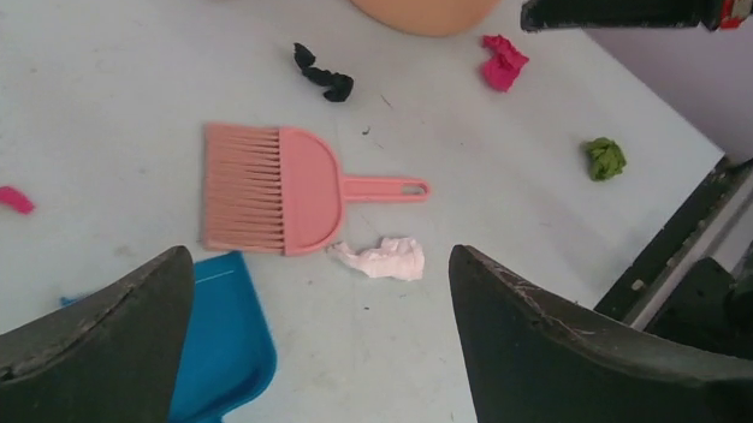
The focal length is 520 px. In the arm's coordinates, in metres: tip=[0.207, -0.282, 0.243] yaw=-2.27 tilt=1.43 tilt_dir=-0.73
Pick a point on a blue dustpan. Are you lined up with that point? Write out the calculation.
Blue dustpan: at (226, 361)
Going straight down, the gripper lands at: (243, 398)
Error right in the image: about -0.013 m
Error up in the image: about 0.026 m
Image right, in the arm's axes = (cos(yaw), sin(yaw)) = (cos(-2.27), sin(-2.27)) = (-0.644, -0.765)
Image up, in the arm's axes = (-sin(yaw), cos(yaw)) = (0.765, -0.644)
Move = error right * image right + error up * image up = -0.013 * (-0.644, -0.765) + 0.026 * (0.765, -0.644) = (0.028, -0.007) m
New position = tip + move = (0.207, -0.282) + (0.028, -0.007) = (0.235, -0.289) m
Length of the move = sqrt(0.028^2 + (-0.007)^2) = 0.029 m
Lined up (within 0.02 m)? 0.029 >= 0.02, so no
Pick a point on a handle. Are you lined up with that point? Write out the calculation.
Handle: at (397, 190)
Going straight down, the gripper lands at: (243, 398)
Error right in the image: about 0.124 m
Error up in the image: about 0.181 m
Image right, in the arm's axes = (cos(yaw), sin(yaw)) = (cos(-2.27), sin(-2.27)) = (-0.644, -0.765)
Image up, in the arm's axes = (-sin(yaw), cos(yaw)) = (0.765, -0.644)
Move = error right * image right + error up * image up = 0.124 * (-0.644, -0.765) + 0.181 * (0.765, -0.644) = (0.059, -0.211) m
New position = tip + move = (0.207, -0.282) + (0.059, -0.211) = (0.266, -0.493) m
Length of the move = sqrt(0.059^2 + (-0.211)^2) = 0.219 m
Lined up (within 0.02 m)? 0.219 >= 0.02, so no
